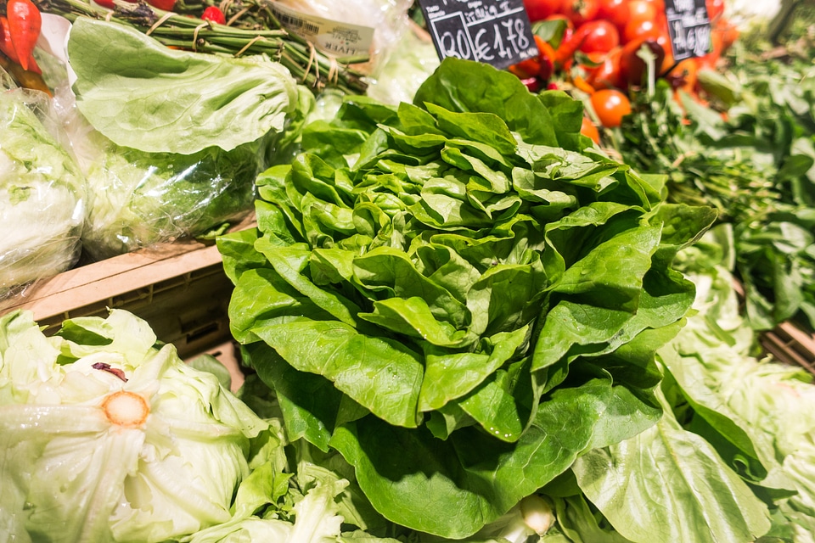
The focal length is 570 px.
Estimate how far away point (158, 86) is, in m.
0.408
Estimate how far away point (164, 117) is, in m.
0.401
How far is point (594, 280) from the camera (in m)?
0.320
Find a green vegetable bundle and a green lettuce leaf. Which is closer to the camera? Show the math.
Green vegetable bundle: at (459, 293), depth ~ 33.7 cm
Green lettuce leaf: at (173, 92), depth ~ 40.3 cm
Comparison: 33.7 < 40.3
Closer to the camera: green vegetable bundle
